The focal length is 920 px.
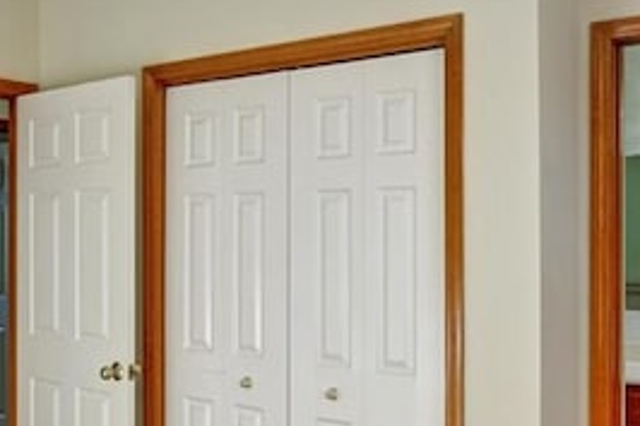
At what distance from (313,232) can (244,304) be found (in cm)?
39

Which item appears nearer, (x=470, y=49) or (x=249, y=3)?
(x=470, y=49)

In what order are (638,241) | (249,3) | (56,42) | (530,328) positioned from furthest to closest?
(638,241), (56,42), (249,3), (530,328)

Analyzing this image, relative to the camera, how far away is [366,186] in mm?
2910

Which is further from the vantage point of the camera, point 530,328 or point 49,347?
point 49,347

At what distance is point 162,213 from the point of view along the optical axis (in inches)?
133

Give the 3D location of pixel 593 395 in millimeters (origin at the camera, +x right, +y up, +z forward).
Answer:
(817, -557, 2826)

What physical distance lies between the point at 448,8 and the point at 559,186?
597mm

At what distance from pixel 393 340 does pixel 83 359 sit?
1.24 meters

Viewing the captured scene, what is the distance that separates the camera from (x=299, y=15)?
3048mm

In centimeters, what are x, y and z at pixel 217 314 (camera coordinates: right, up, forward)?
(-37, -36, 324)

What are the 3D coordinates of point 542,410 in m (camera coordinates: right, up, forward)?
(0.60, -0.54, 2.53)

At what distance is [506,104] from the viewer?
2.60 metres

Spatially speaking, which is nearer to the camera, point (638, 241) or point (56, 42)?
point (56, 42)

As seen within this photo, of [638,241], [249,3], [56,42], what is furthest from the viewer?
[638,241]

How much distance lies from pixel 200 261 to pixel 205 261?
0.02 m

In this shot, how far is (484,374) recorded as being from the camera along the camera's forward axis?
8.57 ft

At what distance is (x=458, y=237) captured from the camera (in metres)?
2.66

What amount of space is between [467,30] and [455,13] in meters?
0.06

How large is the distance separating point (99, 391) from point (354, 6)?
5.31 ft

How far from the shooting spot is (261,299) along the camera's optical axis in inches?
124

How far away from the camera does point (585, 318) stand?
9.35ft

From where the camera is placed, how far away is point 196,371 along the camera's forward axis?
329cm
